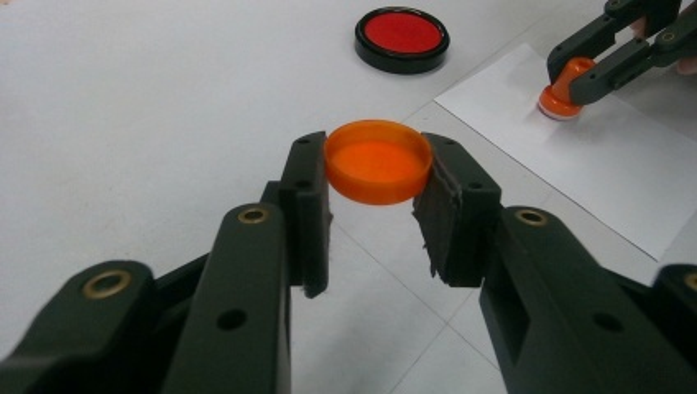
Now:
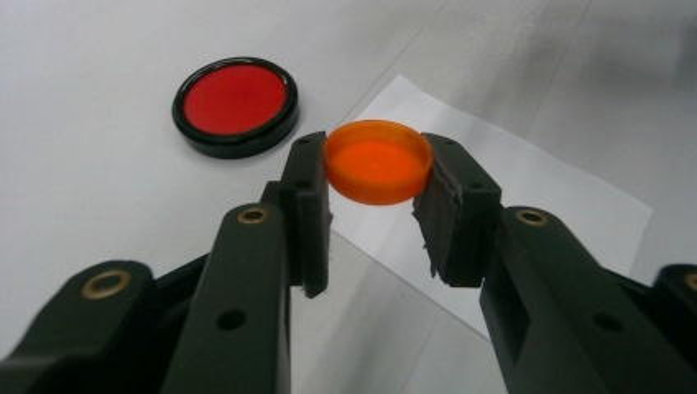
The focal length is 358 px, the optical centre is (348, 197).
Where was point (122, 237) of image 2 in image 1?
[317, 104]
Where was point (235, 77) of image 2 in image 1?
[402, 20]
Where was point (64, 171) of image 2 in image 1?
[271, 58]
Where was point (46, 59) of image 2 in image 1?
out of view
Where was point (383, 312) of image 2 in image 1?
[510, 184]
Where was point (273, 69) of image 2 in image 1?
[431, 19]
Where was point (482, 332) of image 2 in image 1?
[585, 209]
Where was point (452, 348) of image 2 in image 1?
[561, 214]
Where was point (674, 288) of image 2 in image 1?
on the gripper
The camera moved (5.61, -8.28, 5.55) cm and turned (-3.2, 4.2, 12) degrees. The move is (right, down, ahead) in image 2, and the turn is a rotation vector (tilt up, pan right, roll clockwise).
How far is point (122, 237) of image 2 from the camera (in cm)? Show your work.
Match in image 1: (317, 104)
Lens distortion: small
Without the rotation = (317, 104) rotated by (3.2, -4.2, -12) degrees = (268, 93)
Disparity in x = 268 - 122 = 146 px
Pixels from centre = 268 - 348 = -80 px
Depth = (focal length · move right - pixels from centre · move ahead) / disparity = (358 · 5.61 - (-80) · 5.55) / 146 = (2008.38 - (-444)) / 146 = 2452.38 / 146 = 16.8 cm
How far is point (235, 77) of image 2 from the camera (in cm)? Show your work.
Match in image 1: (402, 20)
Lens distortion: small
Without the rotation = (402, 20) rotated by (3.2, -4.2, -12) degrees = (336, -9)
Disparity in x = 336 - 235 = 101 px
Pixels from centre = 336 - 348 = -12 px
Depth = (focal length · move right - pixels from centre · move ahead) / disparity = (358 · 5.61 - (-12) · 5.55) / 101 = (2008.38 - (-66.6)) / 101 = 2074.98 / 101 = 20.5 cm
